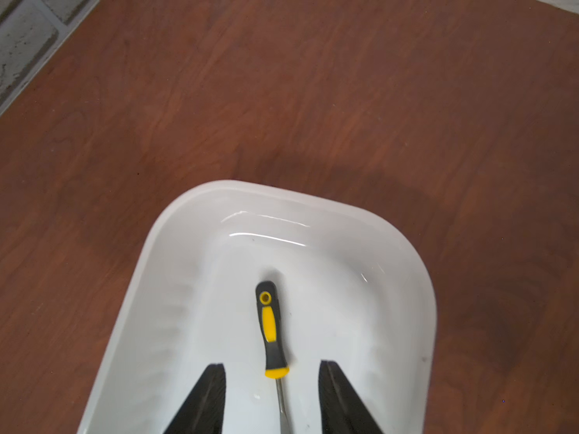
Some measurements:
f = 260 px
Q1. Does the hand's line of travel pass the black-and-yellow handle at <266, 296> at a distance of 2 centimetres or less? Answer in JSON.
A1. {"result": false}

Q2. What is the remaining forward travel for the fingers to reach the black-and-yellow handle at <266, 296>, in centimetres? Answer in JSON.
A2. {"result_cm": 8.9}

